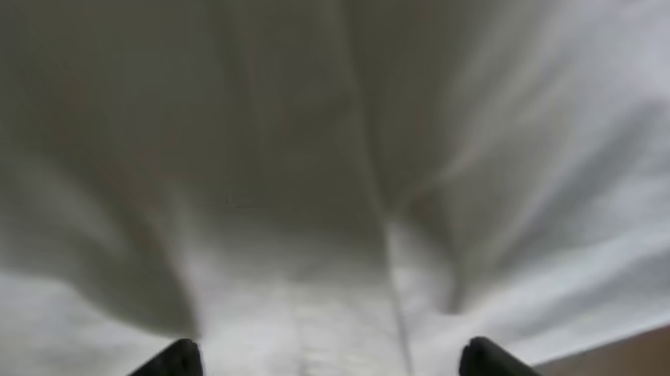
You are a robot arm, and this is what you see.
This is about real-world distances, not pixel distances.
how far apart point (565,274) and point (629,200) -> They're about 2.5 cm apart.
Which of the two, point (565,274) or point (615,78), is further from the camera? -> Point (565,274), by depth.
What's the range from the camera to point (497,171)? -> Around 10.4 cm.
